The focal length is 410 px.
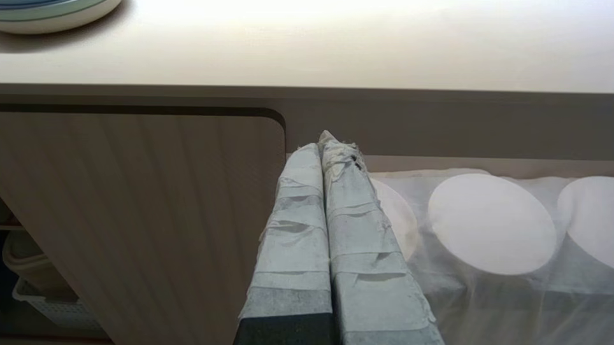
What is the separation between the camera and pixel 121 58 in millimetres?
426

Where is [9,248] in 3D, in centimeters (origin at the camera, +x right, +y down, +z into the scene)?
(-65.2, 16.7, 83.8)

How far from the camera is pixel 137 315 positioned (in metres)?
0.783

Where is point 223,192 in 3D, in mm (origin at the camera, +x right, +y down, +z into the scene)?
(-108, 26, 506)

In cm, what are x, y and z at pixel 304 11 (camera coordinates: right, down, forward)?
(-0.6, -20.3, 51.2)

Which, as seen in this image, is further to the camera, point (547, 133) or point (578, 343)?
point (578, 343)

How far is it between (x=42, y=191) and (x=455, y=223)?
2.288ft

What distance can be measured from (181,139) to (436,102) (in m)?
0.272

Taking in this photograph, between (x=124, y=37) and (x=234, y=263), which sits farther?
(x=234, y=263)

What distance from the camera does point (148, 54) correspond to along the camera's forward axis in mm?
432

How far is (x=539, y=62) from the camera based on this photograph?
17.20 inches

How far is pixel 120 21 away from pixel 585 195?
2.939 feet

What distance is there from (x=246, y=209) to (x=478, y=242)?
1.531ft

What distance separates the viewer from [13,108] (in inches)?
16.72

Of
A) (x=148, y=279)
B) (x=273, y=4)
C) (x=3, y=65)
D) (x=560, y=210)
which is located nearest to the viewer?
(x=3, y=65)

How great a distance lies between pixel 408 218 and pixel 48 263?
761 mm

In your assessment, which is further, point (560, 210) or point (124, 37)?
point (560, 210)

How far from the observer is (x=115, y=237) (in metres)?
0.595

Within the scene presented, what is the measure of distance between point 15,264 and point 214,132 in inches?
27.23

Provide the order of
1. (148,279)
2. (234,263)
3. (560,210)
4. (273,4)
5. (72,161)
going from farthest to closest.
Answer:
1. (560,210)
2. (148,279)
3. (234,263)
4. (273,4)
5. (72,161)

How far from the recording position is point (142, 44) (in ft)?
1.462

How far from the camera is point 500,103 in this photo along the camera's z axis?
0.409m

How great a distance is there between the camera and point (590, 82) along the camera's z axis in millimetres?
414
